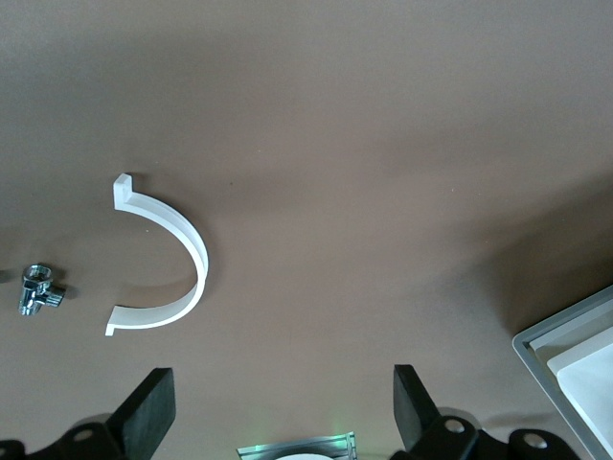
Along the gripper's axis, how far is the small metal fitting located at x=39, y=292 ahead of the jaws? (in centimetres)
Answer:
21.5
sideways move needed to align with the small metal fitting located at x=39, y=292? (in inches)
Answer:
10.6 left
